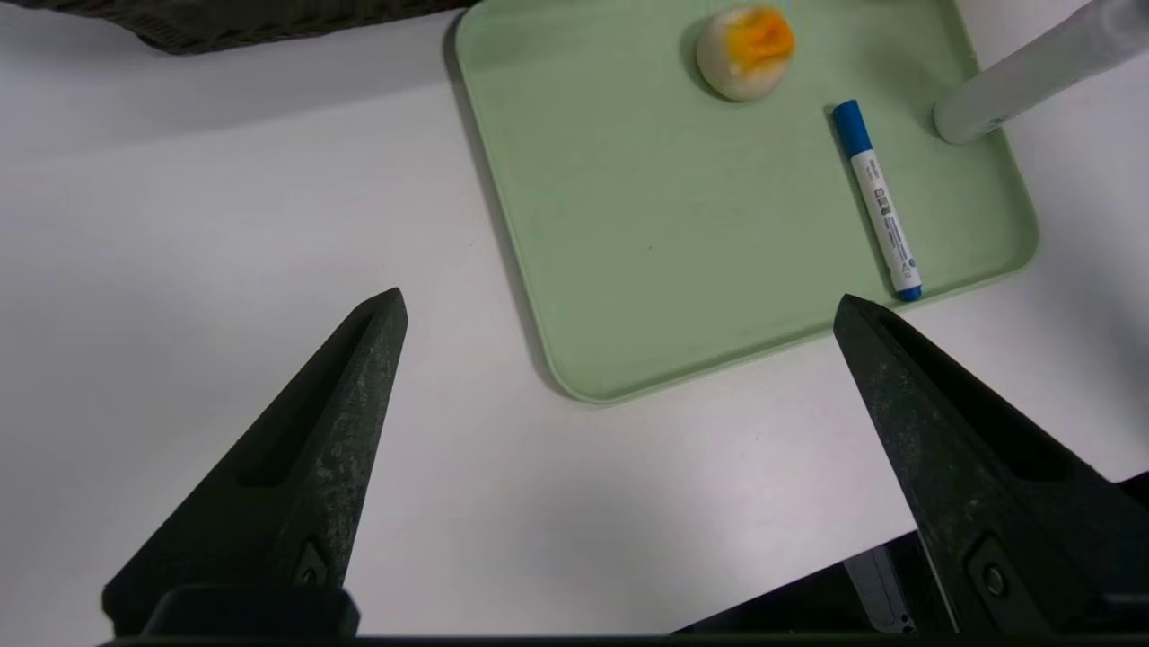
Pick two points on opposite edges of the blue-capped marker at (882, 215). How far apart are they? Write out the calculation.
True size ≈ 14.6 cm
Edge pixels: (842, 102), (913, 300)
Size in the image = √((913 - 842)² + (300 - 102)²) = 210 px
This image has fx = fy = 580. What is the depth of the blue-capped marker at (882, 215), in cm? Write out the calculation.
Distance = focal length × true size / size in the image = 580 × 14.6 / 210 = 40.3 cm
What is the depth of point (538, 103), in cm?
37.7
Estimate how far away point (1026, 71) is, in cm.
35.7
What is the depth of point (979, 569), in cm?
8.0
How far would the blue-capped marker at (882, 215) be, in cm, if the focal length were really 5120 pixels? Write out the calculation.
Distance = focal length × true size / size in the image = 5120 × 14.6 / 210 = 356.0 cm
